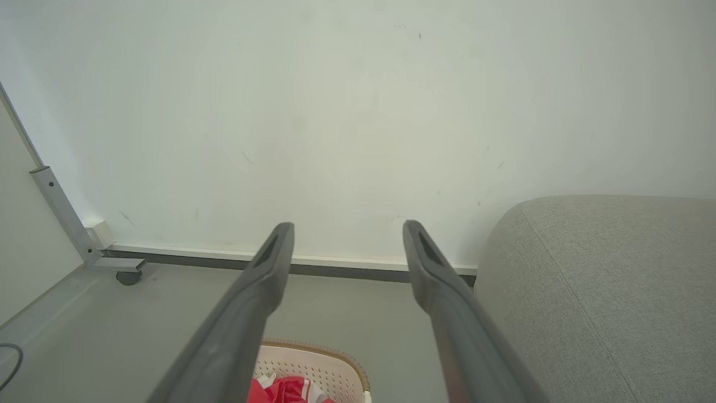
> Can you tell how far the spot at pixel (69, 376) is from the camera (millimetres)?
Around 562mm.
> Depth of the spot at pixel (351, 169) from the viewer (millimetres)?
I'd estimate 624mm.
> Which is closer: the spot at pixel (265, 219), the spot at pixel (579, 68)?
The spot at pixel (579, 68) is closest.
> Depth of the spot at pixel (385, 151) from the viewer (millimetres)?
592mm, roughly.
